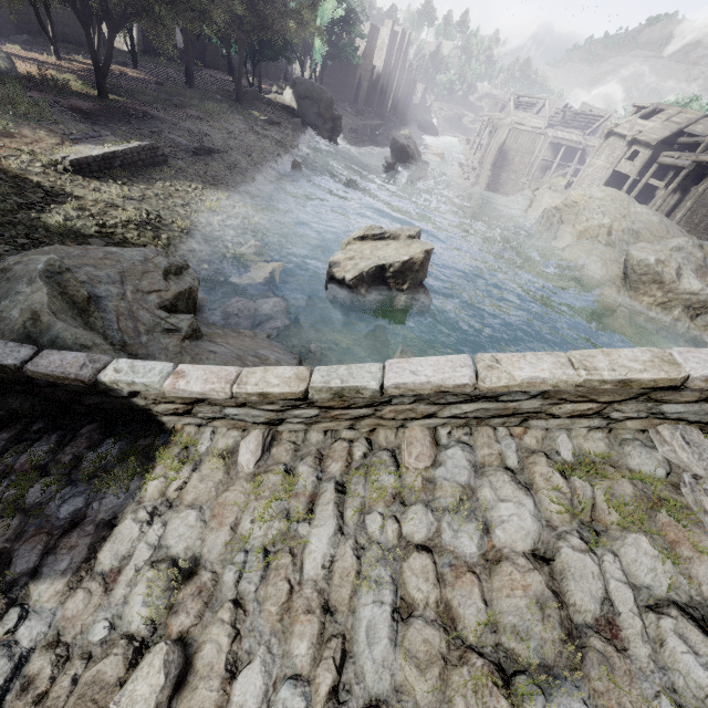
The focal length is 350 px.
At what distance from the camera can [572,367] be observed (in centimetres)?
274

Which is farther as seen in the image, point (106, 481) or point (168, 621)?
point (106, 481)

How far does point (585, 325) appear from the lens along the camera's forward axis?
53.5ft

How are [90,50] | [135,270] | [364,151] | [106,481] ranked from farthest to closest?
1. [364,151]
2. [90,50]
3. [135,270]
4. [106,481]

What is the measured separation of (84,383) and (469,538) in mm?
3714

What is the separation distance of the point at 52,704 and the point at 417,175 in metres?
34.0

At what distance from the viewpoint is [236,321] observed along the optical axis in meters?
7.76

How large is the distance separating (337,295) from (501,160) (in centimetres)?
5268

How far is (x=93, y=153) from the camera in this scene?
10.1m

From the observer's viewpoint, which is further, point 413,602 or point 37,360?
point 37,360

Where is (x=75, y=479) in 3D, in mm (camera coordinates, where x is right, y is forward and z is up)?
(-2591, 3297, -1169)

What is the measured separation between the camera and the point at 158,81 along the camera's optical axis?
22.8 m

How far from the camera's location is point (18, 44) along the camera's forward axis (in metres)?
21.7

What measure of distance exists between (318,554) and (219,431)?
1.69 meters

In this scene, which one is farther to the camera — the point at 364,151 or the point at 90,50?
the point at 364,151

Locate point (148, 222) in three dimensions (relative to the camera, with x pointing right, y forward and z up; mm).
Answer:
(-5290, 9125, 3379)

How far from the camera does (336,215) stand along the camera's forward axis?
1769cm

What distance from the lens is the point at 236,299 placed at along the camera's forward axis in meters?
8.44

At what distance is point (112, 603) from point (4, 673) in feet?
2.03

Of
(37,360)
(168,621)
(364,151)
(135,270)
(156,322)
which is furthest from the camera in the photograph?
(364,151)

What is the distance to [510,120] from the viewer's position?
159ft

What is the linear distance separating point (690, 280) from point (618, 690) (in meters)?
18.8

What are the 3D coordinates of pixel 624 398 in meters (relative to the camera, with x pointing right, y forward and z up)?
(2.11, 2.76, -0.35)
